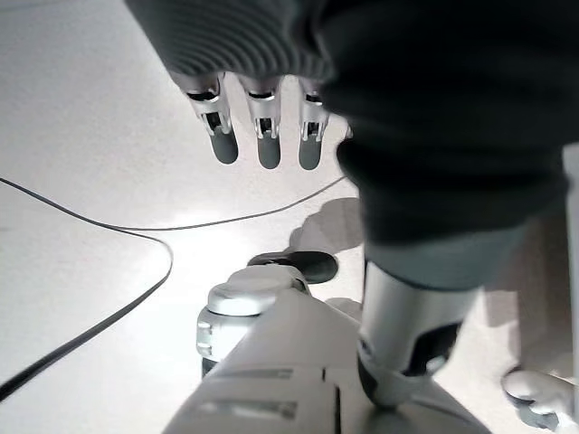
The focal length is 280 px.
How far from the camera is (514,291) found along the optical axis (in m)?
0.587

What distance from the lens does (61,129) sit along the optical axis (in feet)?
2.111

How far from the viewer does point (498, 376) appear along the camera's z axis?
59.6 centimetres

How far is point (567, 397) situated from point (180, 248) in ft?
2.568

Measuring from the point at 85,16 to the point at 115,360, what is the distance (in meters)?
0.783

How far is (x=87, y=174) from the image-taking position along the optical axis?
63.4 centimetres

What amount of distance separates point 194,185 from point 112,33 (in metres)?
0.389

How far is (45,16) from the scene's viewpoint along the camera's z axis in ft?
2.134

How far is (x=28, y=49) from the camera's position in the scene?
0.654 meters

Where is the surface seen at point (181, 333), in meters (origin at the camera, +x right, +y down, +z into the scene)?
(-0.233, 0.208, 0.618)

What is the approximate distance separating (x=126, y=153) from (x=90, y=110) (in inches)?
5.14

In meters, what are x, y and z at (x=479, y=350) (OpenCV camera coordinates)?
(0.408, 0.237, 0.598)

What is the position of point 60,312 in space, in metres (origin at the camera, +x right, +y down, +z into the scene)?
(-0.512, 0.166, 0.635)

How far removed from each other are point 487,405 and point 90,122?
107.3 centimetres

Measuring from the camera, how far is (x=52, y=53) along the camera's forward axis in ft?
2.126

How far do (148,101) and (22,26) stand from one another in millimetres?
369

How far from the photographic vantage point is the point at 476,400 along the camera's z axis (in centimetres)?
60.4

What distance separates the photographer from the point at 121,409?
2.075ft
